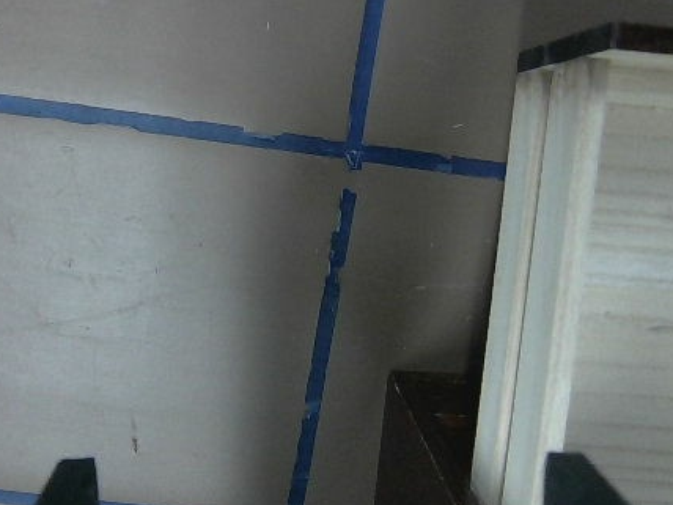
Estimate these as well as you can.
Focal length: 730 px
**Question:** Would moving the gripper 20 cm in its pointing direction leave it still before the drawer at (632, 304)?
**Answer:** No.

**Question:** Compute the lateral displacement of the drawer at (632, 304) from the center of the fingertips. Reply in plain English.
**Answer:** Close to 14.6 cm right.

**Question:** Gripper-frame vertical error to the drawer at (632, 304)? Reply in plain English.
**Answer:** Estimate: 0.3 cm up.

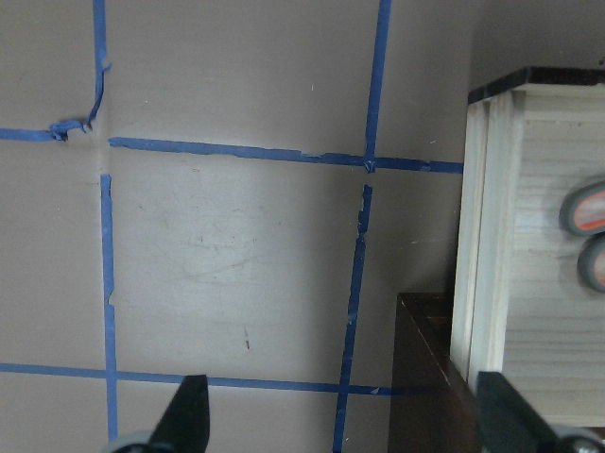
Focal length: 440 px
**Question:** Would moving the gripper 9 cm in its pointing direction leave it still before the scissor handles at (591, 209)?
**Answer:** Yes.

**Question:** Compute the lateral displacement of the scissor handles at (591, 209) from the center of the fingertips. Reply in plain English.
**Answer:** Close to 18.3 cm right.

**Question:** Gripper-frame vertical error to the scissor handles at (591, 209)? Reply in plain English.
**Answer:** Estimate: 5.6 cm up.

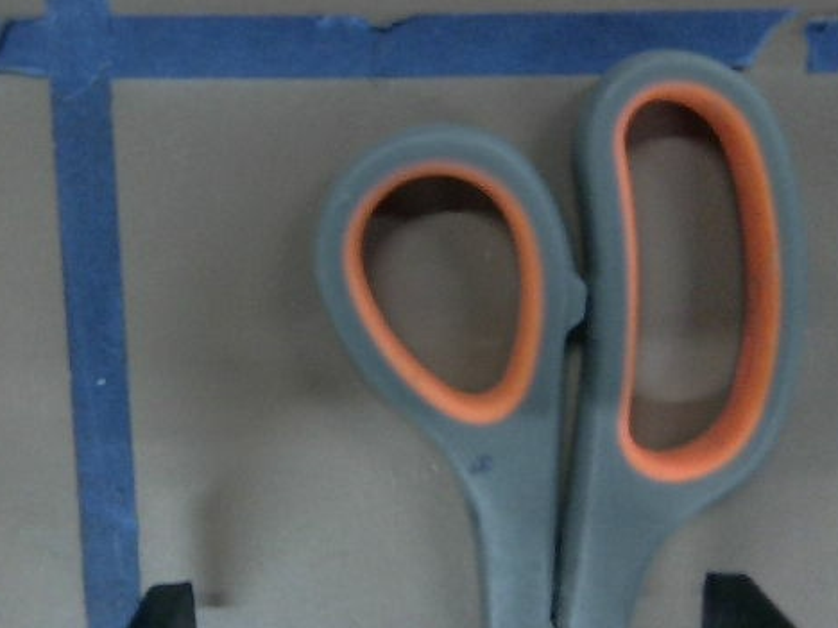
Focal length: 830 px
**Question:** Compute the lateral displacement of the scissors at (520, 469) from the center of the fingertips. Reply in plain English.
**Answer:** Close to 1.2 cm right.

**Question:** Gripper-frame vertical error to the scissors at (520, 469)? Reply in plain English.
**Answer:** Estimate: 3.1 cm up.

